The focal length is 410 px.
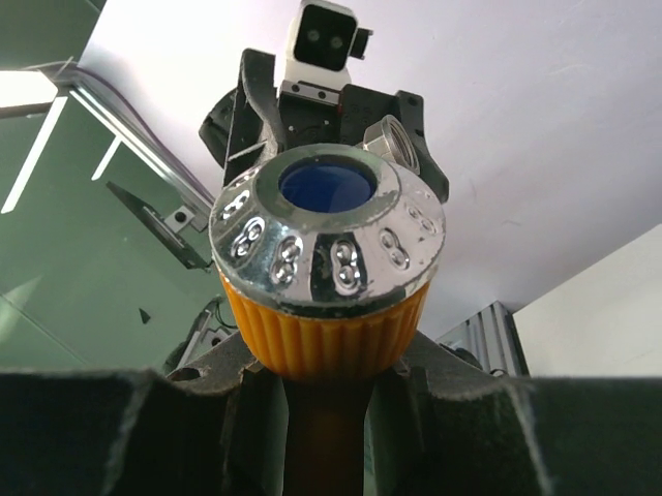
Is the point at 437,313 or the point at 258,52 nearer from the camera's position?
the point at 258,52

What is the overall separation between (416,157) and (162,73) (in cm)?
68.3

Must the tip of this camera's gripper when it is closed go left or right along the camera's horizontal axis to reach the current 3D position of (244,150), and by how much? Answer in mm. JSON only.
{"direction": "left", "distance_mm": 54}

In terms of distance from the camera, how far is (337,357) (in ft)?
0.22

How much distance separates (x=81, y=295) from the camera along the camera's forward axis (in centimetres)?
127.7

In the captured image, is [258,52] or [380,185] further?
[258,52]

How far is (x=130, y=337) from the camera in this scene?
1310 mm

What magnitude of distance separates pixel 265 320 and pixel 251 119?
0.22m

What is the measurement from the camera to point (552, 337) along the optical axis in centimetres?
61.1

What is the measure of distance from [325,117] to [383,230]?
0.26 m

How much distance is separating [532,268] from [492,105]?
30.7 cm

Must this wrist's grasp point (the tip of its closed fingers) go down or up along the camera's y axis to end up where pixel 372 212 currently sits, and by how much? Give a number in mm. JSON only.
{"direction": "up", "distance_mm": 22}

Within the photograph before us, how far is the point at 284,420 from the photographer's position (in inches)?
3.76

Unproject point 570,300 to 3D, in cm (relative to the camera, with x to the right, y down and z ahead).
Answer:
(37.8, 8.4, 64.1)

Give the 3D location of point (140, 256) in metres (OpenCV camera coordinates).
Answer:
(-0.566, 0.026, 1.173)

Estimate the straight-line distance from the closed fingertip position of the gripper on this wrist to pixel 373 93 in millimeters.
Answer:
205

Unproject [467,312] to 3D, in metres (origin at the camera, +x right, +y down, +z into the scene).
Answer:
(0.272, 0.133, 0.828)

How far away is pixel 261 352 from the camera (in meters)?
0.07

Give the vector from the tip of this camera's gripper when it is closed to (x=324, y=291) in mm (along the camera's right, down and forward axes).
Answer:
(1, -11, -94)

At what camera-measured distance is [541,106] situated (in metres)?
0.64

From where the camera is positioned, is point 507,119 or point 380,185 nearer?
point 380,185

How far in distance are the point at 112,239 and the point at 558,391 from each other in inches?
51.59

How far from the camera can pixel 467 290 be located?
0.81 metres

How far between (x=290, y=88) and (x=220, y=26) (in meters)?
0.51

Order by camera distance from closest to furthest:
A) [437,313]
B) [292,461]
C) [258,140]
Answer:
1. [292,461]
2. [258,140]
3. [437,313]

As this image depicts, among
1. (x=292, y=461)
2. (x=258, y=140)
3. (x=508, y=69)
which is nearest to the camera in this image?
(x=292, y=461)

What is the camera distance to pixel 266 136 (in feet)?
0.76
